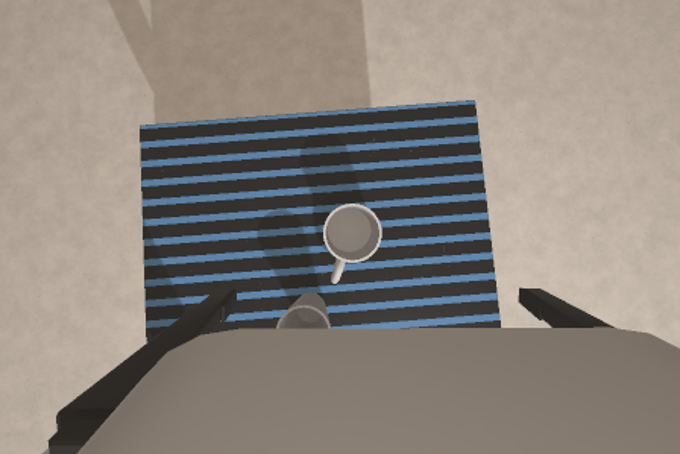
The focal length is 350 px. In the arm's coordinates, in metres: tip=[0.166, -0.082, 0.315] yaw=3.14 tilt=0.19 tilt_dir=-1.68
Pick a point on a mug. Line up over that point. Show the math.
Mug: at (351, 236)
Going straight down, the gripper lands at: (345, 236)
Offset right in the image ≈ 0.009 m
Offset up in the image ≈ 0.001 m
Image right, in the arm's axes = (cos(yaw), sin(yaw)) = (cos(3.14), sin(3.14)) = (-1.000, 0.002)
Image up, in the arm's axes = (-sin(yaw), cos(yaw)) = (-0.002, -1.000)
Move = offset right · image right + offset up · image up = 0.009 · (-1.000, 0.002) + 0.001 · (-0.002, -1.000) = (-0.009, -0.001) m
Target = tip + move = (0.166, -0.082) + (-0.009, -0.001) = (0.157, -0.083) m
Length of the move = √((-0.009)² + (-0.001)²) = 0.009 m
Already lined up (within 0.02 m)? 0.009 < 0.02, so yes
